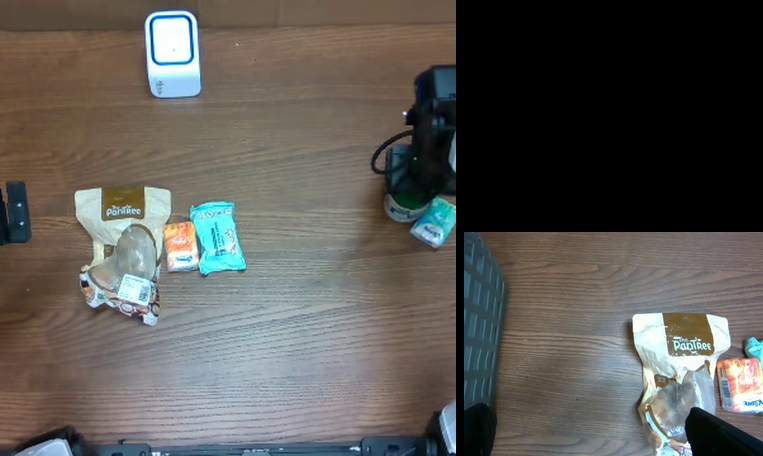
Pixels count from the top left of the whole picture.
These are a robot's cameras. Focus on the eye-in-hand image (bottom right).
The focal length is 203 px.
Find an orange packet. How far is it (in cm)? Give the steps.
Position in the image: (742, 384)
Opposite edges: (739, 358), (746, 412)
Apparent size = sqrt((746 - 739)^2 + (412 - 358)^2) = 54 px
Physical size ≈ 7.6 cm
Depth = focal length * physical size / apparent size = 203 * 7.6 / 54 = 28.6 cm
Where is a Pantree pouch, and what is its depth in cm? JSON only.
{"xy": [681, 357], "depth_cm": 27.4}
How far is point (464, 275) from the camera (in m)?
0.20
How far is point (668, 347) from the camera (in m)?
0.28
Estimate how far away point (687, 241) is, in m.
0.35
